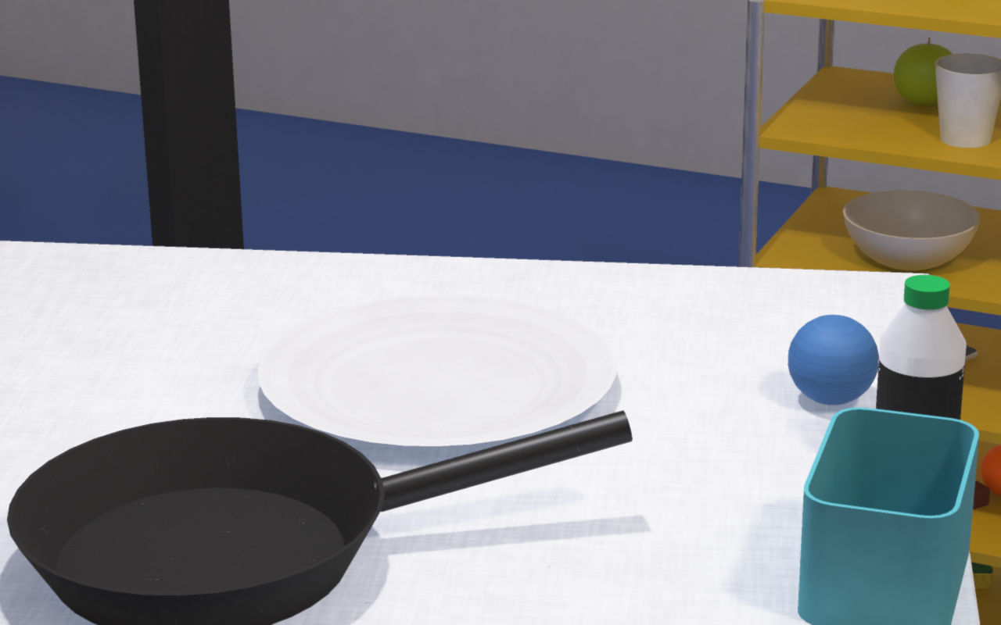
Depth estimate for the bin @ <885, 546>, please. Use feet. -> 4.4
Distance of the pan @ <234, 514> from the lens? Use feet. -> 5.0
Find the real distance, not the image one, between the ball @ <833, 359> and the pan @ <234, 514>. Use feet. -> 1.5
